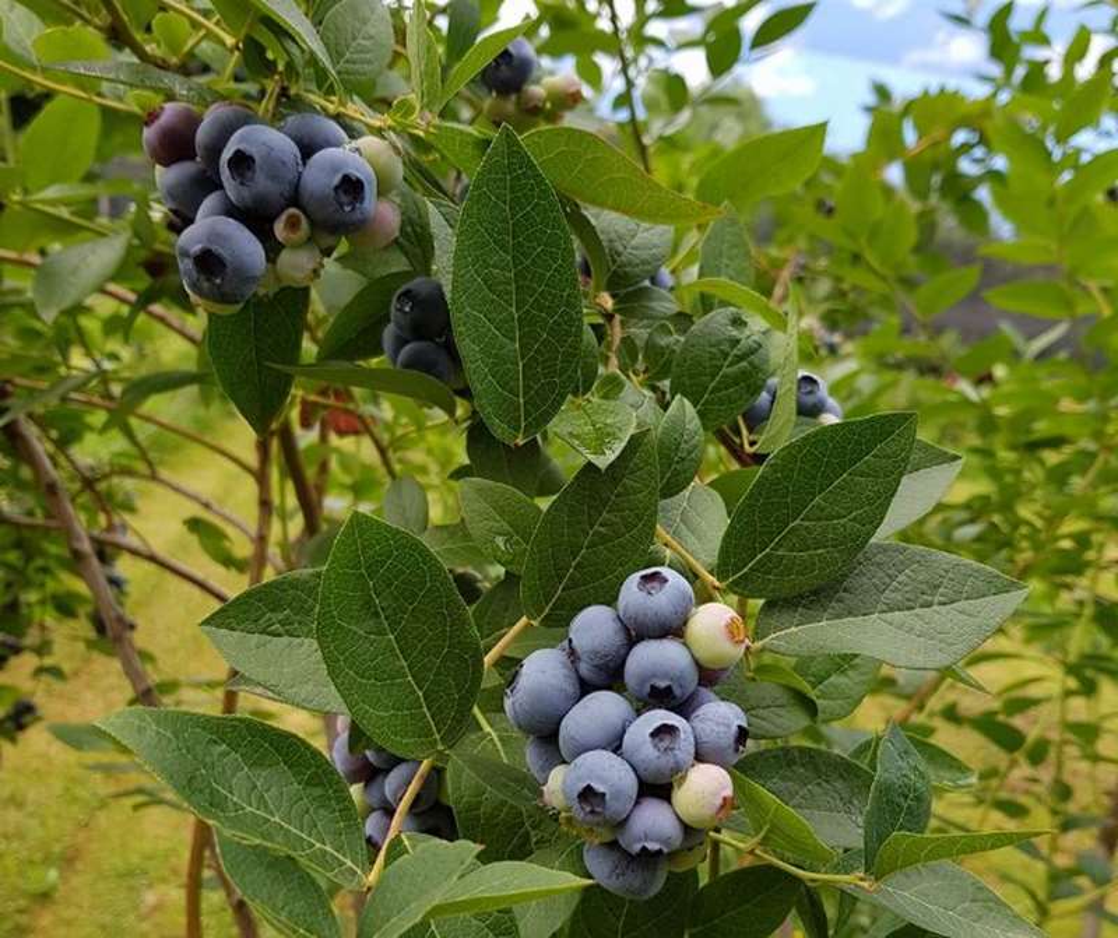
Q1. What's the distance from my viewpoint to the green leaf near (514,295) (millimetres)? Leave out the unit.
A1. 321

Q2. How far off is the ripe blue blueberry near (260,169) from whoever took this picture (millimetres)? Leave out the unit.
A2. 336

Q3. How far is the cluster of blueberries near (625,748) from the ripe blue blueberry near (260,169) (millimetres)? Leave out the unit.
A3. 133

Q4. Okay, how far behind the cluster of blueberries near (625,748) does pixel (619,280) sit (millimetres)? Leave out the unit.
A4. 111

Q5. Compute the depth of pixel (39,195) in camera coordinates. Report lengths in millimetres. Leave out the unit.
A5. 501

